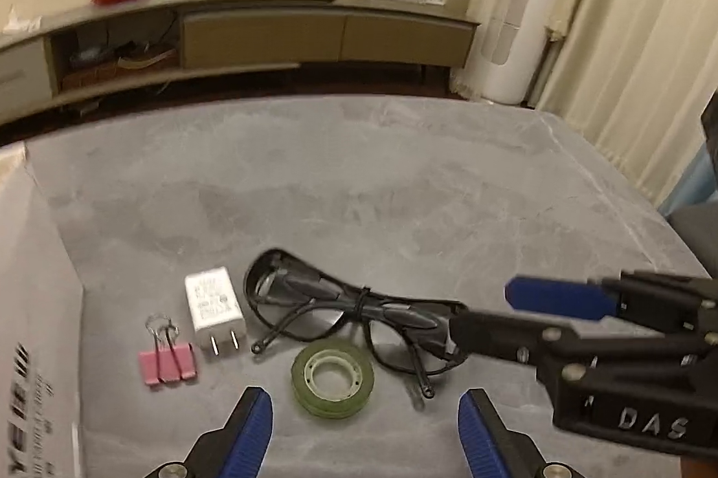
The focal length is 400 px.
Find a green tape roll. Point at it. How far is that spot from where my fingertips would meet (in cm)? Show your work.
Where the fingertips would meet: pixel (363, 395), depth ≈ 13.1 cm
Green tape roll: pixel (337, 354), depth ≈ 24.1 cm
Forward = object depth - fingertip depth = 24.1 - 13.1 = 11.0 cm
Right of the fingertips ≈ -1.6 cm
Down from the fingertips ≈ 0.3 cm
Straight-line distance = √(forward² + right² + down²) = √(11.0² + (-1.6)² + 0.3²) = 11.1 cm
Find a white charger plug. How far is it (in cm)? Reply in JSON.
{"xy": [215, 307], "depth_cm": 22.8}
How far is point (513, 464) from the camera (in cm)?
8.0
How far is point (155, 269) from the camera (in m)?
0.264
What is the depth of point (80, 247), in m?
0.262
